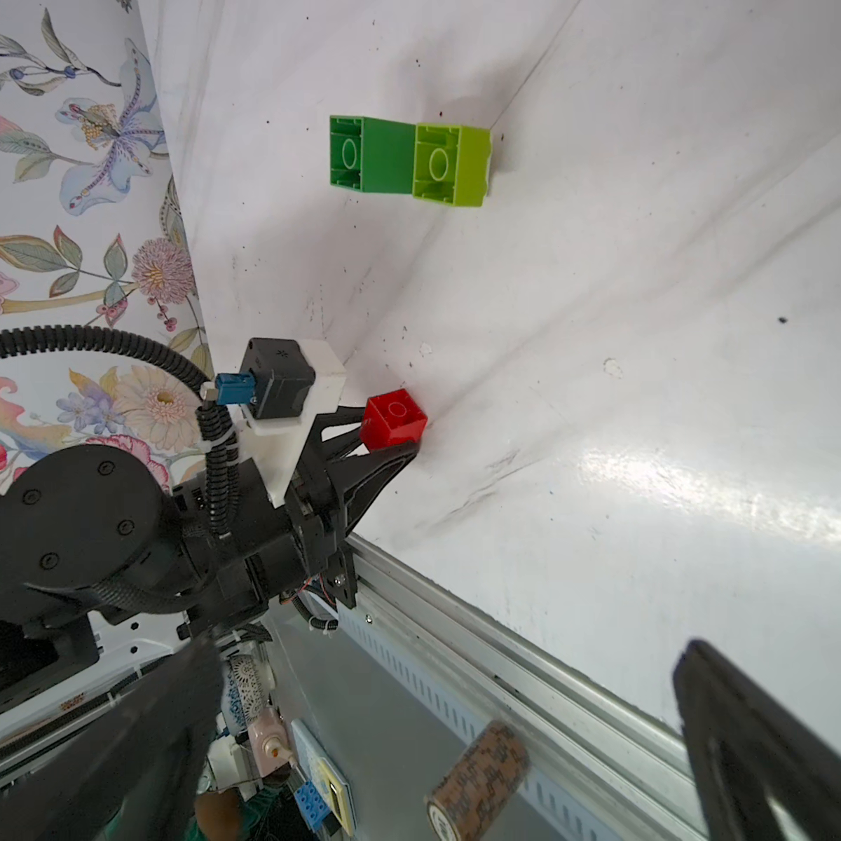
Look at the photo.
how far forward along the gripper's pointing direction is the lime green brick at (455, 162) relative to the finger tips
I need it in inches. 7.1 in
